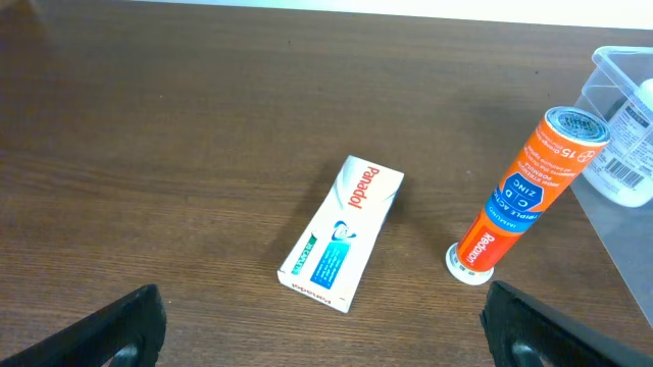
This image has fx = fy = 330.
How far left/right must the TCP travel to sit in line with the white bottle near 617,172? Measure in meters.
right: 0.229m
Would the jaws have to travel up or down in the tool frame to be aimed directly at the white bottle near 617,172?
down
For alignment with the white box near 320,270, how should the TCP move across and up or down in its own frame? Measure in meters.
left: 0.004m; down: 0.072m
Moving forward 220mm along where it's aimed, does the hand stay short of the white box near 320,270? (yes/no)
no
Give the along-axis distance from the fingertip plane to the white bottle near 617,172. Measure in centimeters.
16.5cm
